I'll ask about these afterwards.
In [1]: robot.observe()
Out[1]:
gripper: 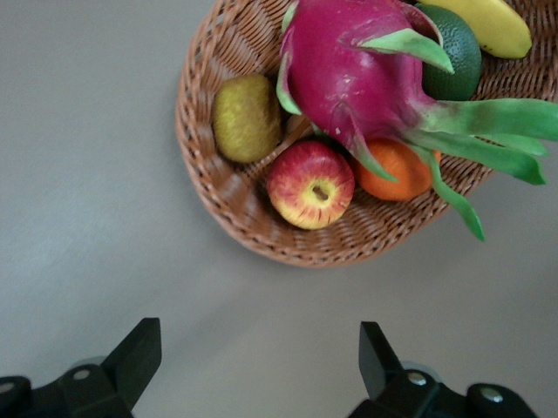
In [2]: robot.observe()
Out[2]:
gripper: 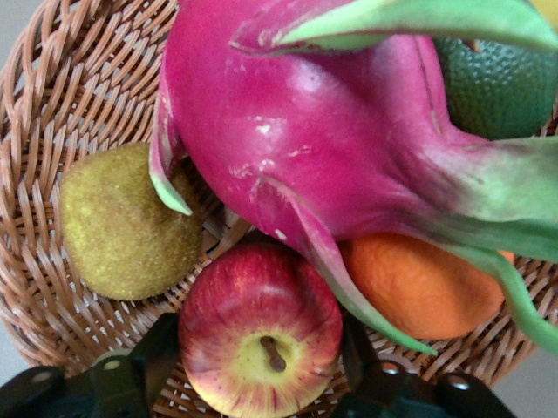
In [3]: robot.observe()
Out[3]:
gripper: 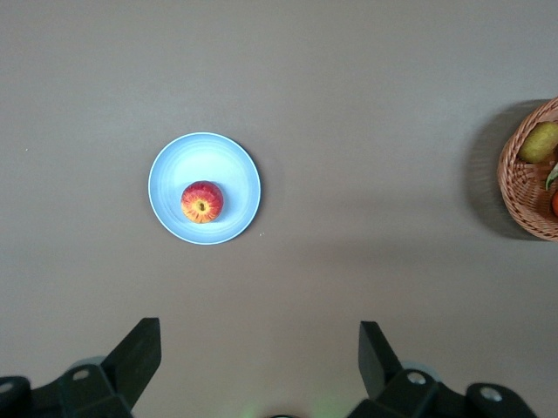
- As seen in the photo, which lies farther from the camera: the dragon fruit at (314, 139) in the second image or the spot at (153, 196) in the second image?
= spot at (153, 196) in the second image
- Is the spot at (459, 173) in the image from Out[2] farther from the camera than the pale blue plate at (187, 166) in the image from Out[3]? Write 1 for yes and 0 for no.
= 0
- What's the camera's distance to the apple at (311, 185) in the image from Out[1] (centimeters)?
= 26.5
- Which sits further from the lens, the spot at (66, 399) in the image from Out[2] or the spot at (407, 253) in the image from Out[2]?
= spot at (407, 253) in the image from Out[2]
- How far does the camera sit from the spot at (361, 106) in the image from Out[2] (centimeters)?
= 9.3
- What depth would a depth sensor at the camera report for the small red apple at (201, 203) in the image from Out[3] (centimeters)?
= 56.0
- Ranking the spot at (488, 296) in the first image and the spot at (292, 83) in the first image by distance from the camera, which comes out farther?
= spot at (488, 296) in the first image
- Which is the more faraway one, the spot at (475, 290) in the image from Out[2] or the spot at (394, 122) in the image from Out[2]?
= spot at (475, 290) in the image from Out[2]
